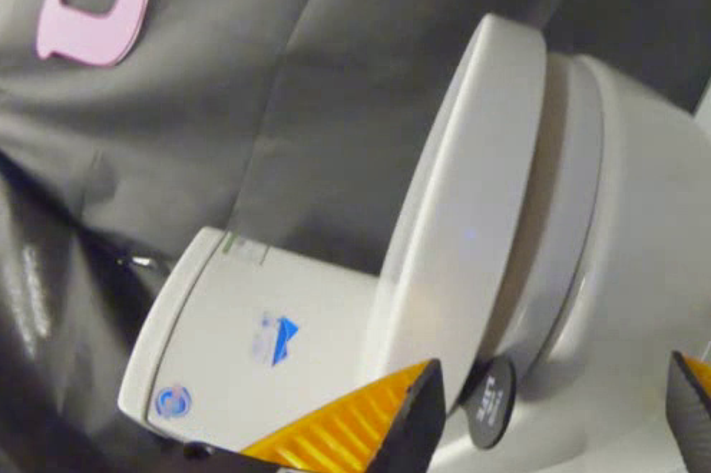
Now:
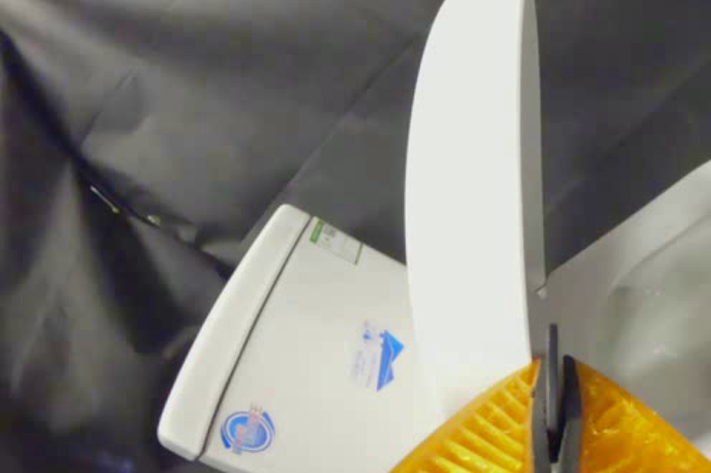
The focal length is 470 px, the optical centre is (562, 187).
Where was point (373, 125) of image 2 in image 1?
[281, 142]
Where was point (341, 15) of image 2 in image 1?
[224, 58]
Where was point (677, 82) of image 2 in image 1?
[543, 23]
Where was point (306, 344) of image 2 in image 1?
[213, 334]
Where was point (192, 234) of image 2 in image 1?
hidden
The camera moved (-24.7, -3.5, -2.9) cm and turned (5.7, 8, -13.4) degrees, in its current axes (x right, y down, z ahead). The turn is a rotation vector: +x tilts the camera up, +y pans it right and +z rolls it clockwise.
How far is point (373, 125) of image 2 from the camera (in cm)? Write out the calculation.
In image 1: (281, 142)
Lens distortion: too large to triangulate
Estimated depth ≈ 63.7 cm
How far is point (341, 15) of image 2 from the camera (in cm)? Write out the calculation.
In image 1: (224, 58)
Lens distortion: too large to triangulate
Estimated depth ≈ 56.0 cm
